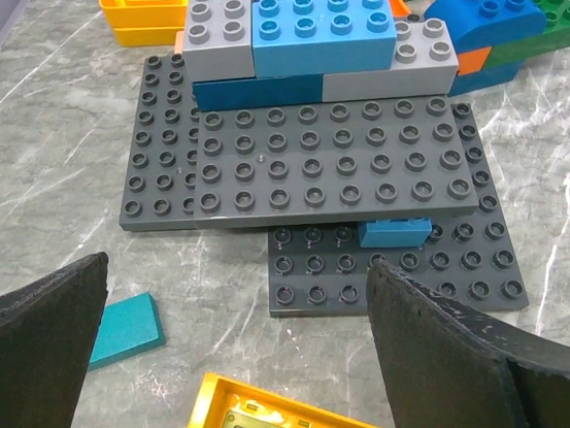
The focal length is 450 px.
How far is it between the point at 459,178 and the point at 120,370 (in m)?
0.186

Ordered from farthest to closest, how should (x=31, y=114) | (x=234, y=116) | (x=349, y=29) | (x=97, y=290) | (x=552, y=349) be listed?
(x=31, y=114)
(x=234, y=116)
(x=349, y=29)
(x=97, y=290)
(x=552, y=349)

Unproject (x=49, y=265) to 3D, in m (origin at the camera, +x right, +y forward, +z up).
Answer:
(-0.133, 0.241, -0.029)

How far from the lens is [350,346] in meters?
0.223

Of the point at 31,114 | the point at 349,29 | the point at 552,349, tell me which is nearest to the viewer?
the point at 552,349

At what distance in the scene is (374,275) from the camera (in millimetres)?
143

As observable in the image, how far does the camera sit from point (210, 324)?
22.7cm

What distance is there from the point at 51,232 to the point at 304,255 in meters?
0.148

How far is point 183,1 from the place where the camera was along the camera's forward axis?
307 mm

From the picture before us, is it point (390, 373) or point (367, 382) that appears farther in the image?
point (367, 382)

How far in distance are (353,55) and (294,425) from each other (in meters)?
0.171

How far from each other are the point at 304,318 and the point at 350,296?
2.6cm

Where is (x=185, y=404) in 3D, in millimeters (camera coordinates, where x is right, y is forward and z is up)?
(-48, 209, -91)

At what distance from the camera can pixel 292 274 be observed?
23.0 centimetres

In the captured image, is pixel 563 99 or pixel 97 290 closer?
pixel 97 290

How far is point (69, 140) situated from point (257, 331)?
17.6 cm

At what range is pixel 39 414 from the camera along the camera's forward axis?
99mm

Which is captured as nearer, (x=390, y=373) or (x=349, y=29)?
(x=390, y=373)

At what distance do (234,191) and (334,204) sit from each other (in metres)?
0.047

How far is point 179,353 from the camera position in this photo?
0.722ft

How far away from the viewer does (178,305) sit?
0.231m

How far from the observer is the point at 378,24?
19.7 centimetres

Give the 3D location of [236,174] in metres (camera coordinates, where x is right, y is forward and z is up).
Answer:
(-0.023, 0.209, 0.018)
